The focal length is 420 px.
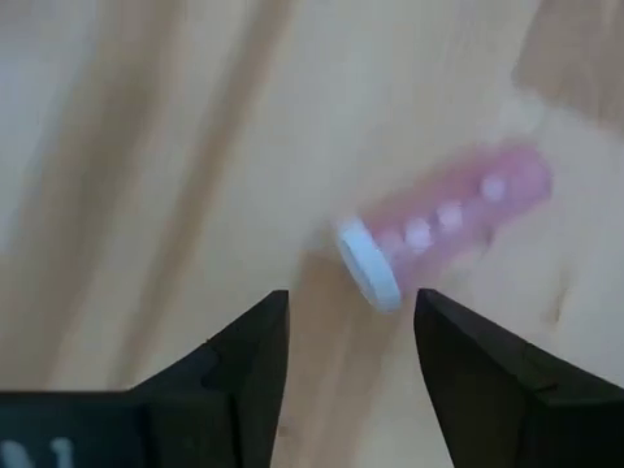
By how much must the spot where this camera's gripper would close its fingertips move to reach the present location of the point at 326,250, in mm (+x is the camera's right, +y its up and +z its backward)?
(-7, 14, -28)

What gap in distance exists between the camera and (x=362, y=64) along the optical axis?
136mm

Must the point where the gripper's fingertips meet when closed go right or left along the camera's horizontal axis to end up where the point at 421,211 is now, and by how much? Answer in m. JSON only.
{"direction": "right", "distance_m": 0.025}

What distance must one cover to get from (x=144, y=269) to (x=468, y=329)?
99 millimetres

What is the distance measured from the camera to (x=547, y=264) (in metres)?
0.141

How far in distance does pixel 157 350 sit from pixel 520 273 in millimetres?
122

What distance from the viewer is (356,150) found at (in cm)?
13.7

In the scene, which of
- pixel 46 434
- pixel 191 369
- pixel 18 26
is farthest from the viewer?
pixel 18 26

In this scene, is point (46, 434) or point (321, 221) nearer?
point (46, 434)

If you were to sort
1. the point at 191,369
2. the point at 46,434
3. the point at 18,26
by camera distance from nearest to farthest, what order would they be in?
1. the point at 46,434
2. the point at 191,369
3. the point at 18,26

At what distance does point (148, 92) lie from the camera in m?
0.132

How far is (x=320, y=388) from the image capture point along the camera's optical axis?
0.451 feet

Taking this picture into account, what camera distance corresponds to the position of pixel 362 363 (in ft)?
0.453

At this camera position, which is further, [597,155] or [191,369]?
[597,155]

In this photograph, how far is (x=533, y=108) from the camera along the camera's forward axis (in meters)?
0.140

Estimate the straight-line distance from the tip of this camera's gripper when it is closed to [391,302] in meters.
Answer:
0.021

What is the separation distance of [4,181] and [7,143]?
12 millimetres

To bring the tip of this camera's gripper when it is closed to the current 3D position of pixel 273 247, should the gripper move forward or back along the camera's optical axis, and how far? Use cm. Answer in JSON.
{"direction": "forward", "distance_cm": 2.7}

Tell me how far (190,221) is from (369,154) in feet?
0.202

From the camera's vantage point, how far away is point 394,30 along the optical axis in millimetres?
137

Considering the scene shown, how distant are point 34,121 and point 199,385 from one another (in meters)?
0.114

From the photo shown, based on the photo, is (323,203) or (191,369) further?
(323,203)

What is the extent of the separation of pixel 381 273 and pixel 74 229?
0.096m

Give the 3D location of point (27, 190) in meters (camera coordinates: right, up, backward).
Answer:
(-0.088, 0.014, -0.131)

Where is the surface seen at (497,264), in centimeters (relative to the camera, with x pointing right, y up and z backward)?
(6.2, -1.0, -14.0)

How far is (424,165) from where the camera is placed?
13.8 centimetres

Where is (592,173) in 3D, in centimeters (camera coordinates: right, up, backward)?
(9.6, 2.1, -14.2)
